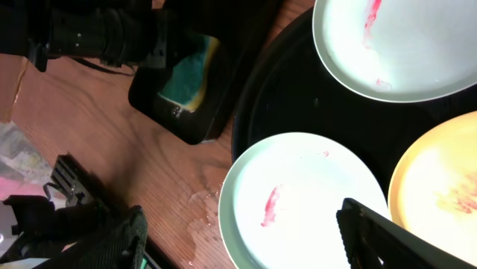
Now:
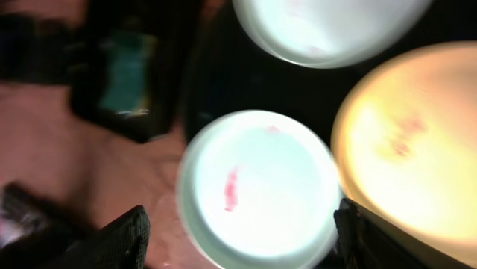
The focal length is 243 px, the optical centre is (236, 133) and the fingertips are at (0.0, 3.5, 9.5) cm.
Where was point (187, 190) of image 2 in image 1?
[226, 199]
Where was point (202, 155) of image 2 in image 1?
[247, 166]
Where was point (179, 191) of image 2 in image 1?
[220, 197]
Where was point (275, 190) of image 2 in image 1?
[316, 215]
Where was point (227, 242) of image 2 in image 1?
[256, 256]
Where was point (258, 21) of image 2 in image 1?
[326, 46]
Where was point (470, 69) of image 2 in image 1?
out of view
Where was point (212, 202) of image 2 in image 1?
[249, 214]
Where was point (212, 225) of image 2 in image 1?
[244, 236]
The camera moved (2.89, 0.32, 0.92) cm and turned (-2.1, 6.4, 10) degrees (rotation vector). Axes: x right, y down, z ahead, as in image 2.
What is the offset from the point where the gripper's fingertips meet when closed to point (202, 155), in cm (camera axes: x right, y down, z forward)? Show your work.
Same point in image 1: (247, 166)
Lens distortion: small
Without the rotation = (247, 166) rotated by (2.1, -6.4, -10) degrees = (225, 157)
Parallax in x = 225 - 202 = 23 px
Pixels from centre = 225 - 236 = -11 px
Depth = (focal length * move right - pixels from centre * move ahead) / parallax = (243 * 2.89 - (-11) * 0.92) / 23 = (702.27 - (-10.12)) / 23 = 712.39 / 23 = 31.0 cm
Right of the camera = (x - centre x) * depth / focal length = (202 - 236) * 31.0 / 243 = -4.3 cm
Down from the camera = (y - centre y) * depth / focal length = (155 - 133) * 31.0 / 243 = 2.8 cm
From the fingertips = (right, down, depth) - fingertips = (-4.3, 2.8, 31.0) - (0.0, 3.5, 9.5) = (-4.3, -0.7, 21.5) cm
Would closing now pinch that exact spot? no
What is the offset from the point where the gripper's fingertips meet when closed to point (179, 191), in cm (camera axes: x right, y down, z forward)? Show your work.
Same point in image 1: (220, 197)
Lens distortion: small
Without the rotation = (220, 197) rotated by (2.1, -6.4, -10) degrees = (204, 192)
Parallax in x = 204 - 179 = 25 px
Pixels from centre = 204 - 236 = -32 px
Depth = (focal length * move right - pixels from centre * move ahead) / parallax = (243 * 2.89 - (-32) * 0.92) / 25 = (702.27 - (-29.44)) / 25 = 731.71 / 25 = 29.3 cm
Right of the camera = (x - centre x) * depth / focal length = (179 - 236) * 29.3 / 243 = -6.9 cm
Down from the camera = (y - centre y) * depth / focal length = (191 - 133) * 29.3 / 243 = 7.0 cm
From the fingertips = (right, down, depth) - fingertips = (-6.9, 7.0, 29.3) - (0.0, 3.5, 9.5) = (-6.9, 3.5, 19.8) cm
Would closing now pinch that exact spot? no
